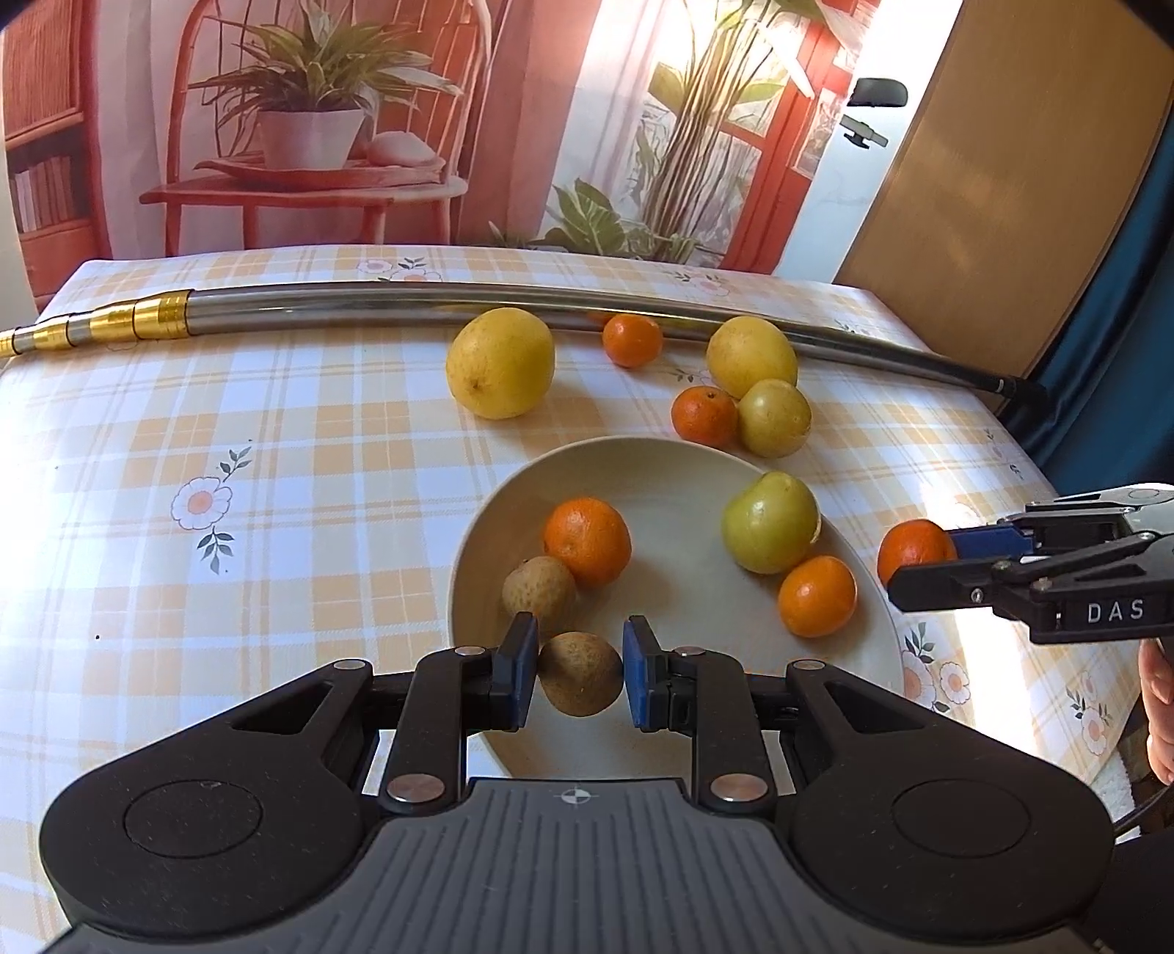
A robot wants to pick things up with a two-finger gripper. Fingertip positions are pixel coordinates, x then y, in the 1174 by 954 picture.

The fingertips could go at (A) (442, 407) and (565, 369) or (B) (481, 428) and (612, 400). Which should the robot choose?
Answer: A

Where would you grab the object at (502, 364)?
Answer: [[415, 376], [575, 378]]

